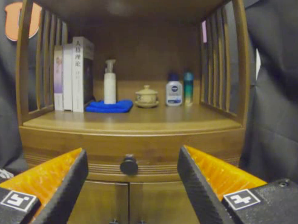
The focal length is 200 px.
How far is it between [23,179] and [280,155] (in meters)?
1.01

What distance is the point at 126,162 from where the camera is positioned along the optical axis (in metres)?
0.40

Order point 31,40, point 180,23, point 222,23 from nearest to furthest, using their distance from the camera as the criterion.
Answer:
point 222,23 → point 180,23 → point 31,40

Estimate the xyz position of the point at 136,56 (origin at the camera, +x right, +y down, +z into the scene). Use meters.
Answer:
(-0.049, -0.239, 0.714)

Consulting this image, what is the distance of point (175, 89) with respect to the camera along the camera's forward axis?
71.1 centimetres

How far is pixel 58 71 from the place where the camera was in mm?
564

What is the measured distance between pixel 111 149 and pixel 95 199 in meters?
0.18

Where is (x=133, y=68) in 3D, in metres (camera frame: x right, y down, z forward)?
(-0.058, -0.189, 0.724)

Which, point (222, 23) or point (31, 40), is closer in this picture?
point (222, 23)

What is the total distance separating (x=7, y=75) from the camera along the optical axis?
942mm

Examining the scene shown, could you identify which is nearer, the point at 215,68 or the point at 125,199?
the point at 125,199

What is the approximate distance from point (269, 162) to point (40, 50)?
3.750 ft

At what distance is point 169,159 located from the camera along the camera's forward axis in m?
0.43

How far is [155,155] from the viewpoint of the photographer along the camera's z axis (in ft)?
1.39

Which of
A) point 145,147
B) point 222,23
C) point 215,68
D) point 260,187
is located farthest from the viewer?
point 215,68

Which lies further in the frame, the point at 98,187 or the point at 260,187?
the point at 98,187

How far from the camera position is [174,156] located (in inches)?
16.80

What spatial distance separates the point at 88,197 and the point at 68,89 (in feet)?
1.26

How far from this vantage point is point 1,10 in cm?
81.6

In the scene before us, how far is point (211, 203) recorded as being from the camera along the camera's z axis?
0.278 feet

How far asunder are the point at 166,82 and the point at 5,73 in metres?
0.97

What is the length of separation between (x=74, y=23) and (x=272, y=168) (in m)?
1.21

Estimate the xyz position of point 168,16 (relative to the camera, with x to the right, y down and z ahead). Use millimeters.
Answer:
(75, -374, 601)
